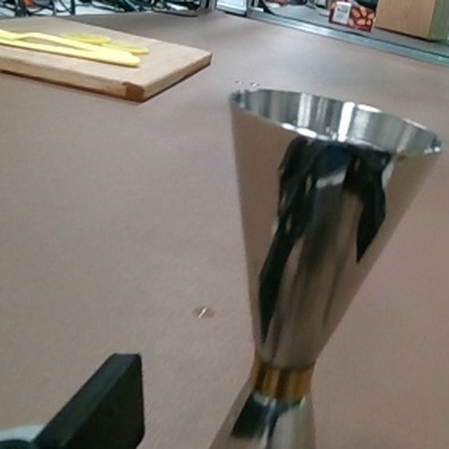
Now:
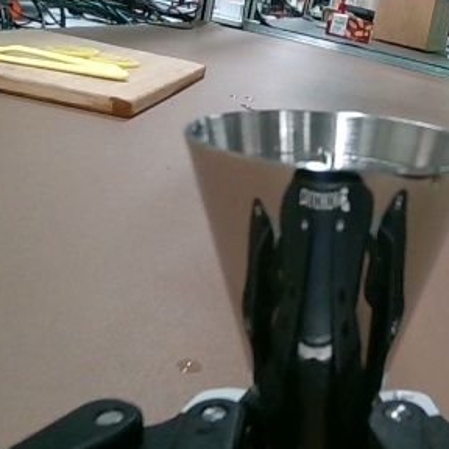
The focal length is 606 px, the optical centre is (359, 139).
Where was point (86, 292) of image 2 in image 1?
[112, 252]
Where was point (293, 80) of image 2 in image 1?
[296, 67]
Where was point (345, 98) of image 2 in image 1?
[346, 86]
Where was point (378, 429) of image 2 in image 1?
on the gripper
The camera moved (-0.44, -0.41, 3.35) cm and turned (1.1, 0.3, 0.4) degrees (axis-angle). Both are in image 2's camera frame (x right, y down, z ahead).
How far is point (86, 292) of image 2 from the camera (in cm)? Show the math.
Match in image 1: (112, 252)
Lens distortion: small
Without the rotation = (112, 252) rotated by (-1.1, -0.3, -0.4) degrees = (108, 266)
Shift in y = 266 - 292 = -26 px
Pixels from centre = 266 - 139 = 127 px
Depth = (focal length * move down - pixels from centre * move ahead) / shift = (606 * (-0.41) - 127 * 3.35) / (-26) = (-248.46 - 425.45) / (-26) = -673.91 / (-26) = 25.9 cm
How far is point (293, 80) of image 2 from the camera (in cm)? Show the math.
Match in image 1: (296, 67)
Lens distortion: small
Without the rotation = (296, 67) rotated by (-1.1, -0.3, -0.4) degrees = (292, 79)
Shift in x = 292 - 293 = -1 px, too small to triangulate
Depth ≈ 102.3 cm
